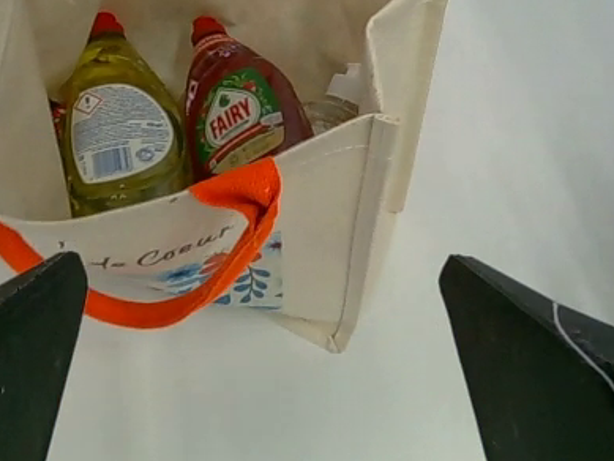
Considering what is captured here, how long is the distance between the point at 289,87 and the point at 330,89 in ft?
0.128

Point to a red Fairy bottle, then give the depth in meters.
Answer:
(235, 112), 0.428 meters

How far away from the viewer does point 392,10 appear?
1.056 feet

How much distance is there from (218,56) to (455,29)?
33.9 centimetres

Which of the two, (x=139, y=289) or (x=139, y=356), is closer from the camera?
(x=139, y=289)

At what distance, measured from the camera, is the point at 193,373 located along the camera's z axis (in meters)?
0.462

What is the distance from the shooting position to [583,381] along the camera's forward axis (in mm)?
88

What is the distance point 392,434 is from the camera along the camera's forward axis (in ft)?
1.567

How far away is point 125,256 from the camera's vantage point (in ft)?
1.010

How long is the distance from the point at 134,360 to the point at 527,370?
1.287 feet

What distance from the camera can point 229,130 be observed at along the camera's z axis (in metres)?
0.425

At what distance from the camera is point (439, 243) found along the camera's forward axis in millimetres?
560

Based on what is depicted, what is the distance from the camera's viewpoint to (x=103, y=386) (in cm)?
44.3

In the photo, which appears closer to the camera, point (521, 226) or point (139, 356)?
point (139, 356)

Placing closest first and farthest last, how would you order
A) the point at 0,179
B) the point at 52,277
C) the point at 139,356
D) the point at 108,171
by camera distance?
the point at 52,277 → the point at 0,179 → the point at 108,171 → the point at 139,356

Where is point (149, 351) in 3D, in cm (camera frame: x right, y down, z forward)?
(-11.9, 9.0, 46.1)

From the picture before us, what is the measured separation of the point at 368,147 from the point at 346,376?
0.245 meters

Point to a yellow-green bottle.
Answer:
(120, 134)

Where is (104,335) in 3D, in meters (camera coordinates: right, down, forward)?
(-0.152, 0.078, 0.458)
